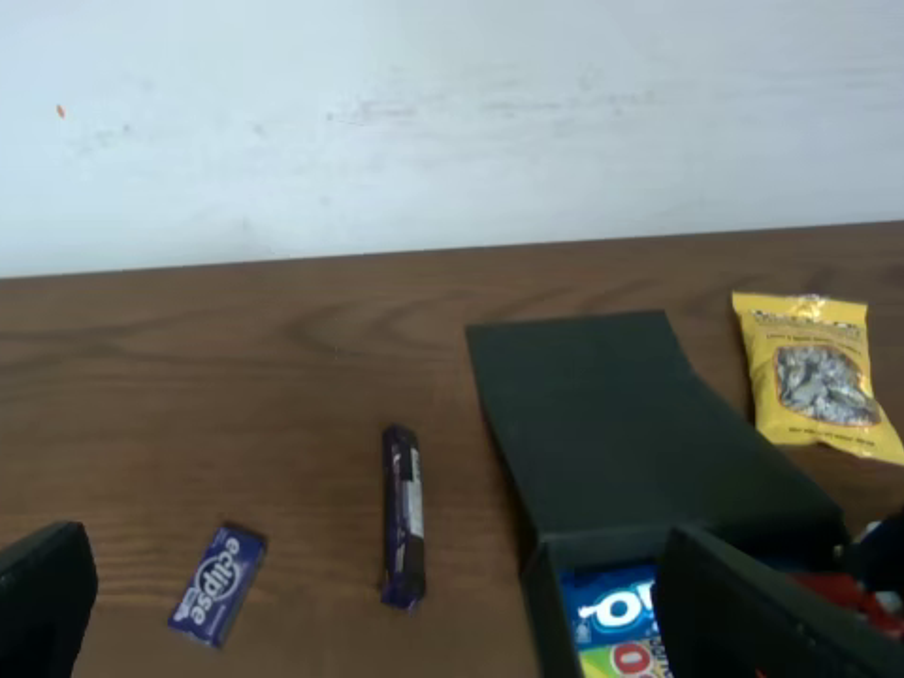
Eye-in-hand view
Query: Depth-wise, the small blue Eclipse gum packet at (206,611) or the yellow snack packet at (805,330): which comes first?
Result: the small blue Eclipse gum packet
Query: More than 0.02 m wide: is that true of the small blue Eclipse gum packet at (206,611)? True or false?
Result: true
